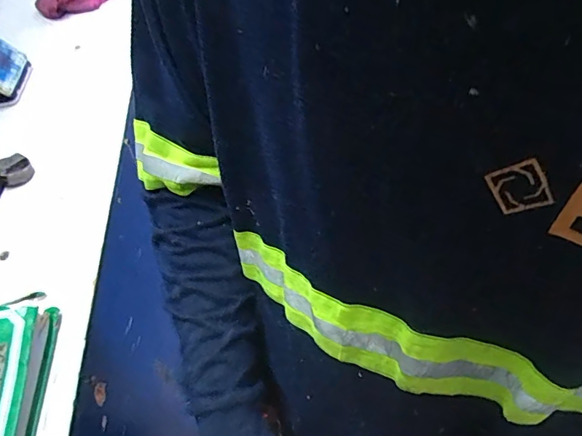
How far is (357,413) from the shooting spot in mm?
305

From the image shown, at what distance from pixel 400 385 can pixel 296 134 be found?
0.167 meters

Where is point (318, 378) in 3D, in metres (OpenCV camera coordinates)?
(0.020, 0.115, 0.308)

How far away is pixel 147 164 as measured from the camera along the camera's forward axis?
34.4cm

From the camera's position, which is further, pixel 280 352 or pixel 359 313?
pixel 280 352

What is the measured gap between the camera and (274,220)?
11.13 inches

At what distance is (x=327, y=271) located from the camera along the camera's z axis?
10.25 inches

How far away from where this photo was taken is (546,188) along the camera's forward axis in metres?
0.185

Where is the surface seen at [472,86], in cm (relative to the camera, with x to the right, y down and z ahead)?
(7.1, -5.0, 18.6)

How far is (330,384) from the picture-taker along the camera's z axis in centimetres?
30.4

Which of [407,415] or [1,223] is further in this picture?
[1,223]

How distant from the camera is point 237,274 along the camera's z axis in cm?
35.3

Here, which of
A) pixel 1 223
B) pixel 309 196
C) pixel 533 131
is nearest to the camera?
pixel 533 131

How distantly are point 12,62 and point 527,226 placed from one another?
2.158ft

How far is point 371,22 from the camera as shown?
0.632 ft

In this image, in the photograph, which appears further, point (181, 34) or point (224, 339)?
point (224, 339)

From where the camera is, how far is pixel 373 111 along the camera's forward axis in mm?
210

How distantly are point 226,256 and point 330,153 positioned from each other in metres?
0.156

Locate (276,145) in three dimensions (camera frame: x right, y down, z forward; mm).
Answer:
(-8, -37, 249)

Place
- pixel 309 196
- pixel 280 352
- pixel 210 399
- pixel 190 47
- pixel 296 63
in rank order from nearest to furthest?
1. pixel 296 63
2. pixel 309 196
3. pixel 190 47
4. pixel 210 399
5. pixel 280 352

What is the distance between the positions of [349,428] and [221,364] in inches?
4.23

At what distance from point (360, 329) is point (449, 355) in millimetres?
53

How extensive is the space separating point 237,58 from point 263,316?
7.81 inches
